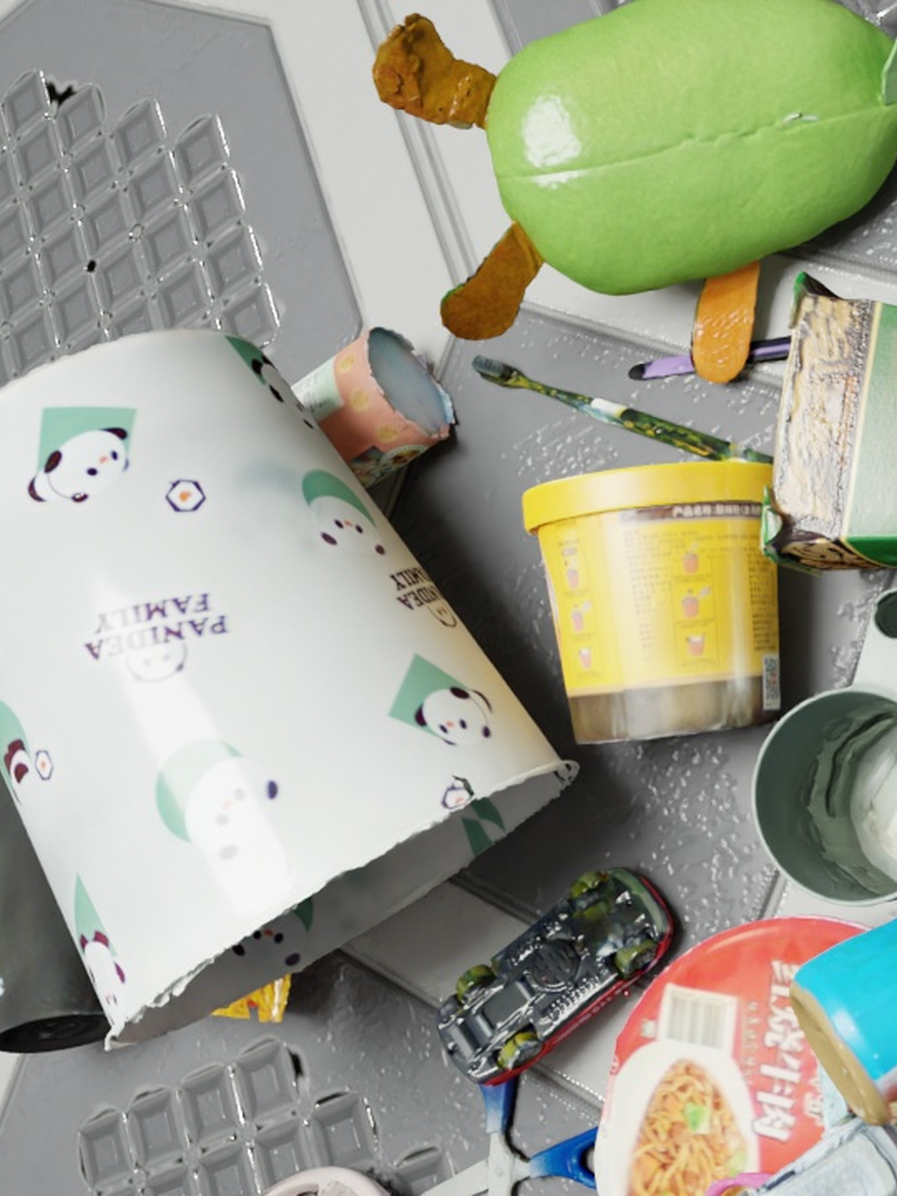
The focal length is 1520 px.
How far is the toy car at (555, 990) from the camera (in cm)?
71.5
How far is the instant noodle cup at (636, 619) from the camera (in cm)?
68.4
